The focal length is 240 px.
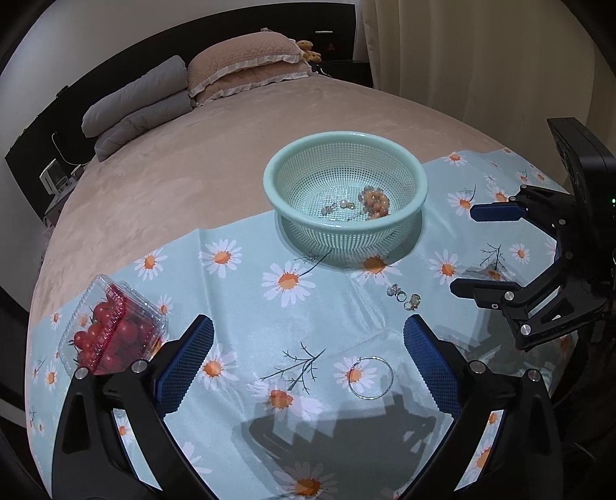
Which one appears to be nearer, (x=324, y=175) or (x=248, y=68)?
(x=324, y=175)

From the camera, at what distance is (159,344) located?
0.23 metres

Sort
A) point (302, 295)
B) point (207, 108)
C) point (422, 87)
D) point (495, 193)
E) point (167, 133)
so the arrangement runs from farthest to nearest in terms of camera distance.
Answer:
point (422, 87)
point (207, 108)
point (167, 133)
point (495, 193)
point (302, 295)

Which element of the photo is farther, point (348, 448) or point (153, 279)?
point (153, 279)

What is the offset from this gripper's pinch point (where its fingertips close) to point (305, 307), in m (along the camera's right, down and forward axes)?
(-0.002, 0.027, 0.123)

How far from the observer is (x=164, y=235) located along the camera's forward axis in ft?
1.14

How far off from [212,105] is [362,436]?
1283 mm

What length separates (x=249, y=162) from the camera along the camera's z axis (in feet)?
1.51

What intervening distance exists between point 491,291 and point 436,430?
0.479 feet

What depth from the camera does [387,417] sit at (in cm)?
17.1

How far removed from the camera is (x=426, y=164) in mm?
397

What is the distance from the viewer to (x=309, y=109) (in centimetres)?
64.6

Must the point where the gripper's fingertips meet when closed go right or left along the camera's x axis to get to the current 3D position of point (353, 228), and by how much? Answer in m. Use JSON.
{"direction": "right", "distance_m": 0.044}

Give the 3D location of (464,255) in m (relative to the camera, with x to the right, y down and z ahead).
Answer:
(0.215, 0.007, 0.274)

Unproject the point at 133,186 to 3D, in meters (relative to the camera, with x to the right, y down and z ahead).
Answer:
(-0.475, -0.174, 0.502)

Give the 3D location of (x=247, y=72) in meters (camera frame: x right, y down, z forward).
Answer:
(-0.327, -0.972, 0.995)

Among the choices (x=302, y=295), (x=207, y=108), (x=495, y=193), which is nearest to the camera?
(x=302, y=295)

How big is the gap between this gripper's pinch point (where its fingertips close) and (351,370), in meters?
0.12

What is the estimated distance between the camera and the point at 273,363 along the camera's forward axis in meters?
0.22

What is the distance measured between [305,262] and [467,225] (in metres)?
0.25

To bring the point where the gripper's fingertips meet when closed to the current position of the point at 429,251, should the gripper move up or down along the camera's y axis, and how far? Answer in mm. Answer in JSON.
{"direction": "up", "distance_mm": 33}

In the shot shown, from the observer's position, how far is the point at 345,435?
0.16 m

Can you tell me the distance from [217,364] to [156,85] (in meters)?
1.27

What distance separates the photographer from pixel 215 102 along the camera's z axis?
3.165 feet

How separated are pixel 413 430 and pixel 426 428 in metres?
0.01

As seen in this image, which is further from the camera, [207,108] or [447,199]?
[207,108]

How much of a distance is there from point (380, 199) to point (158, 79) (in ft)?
4.01
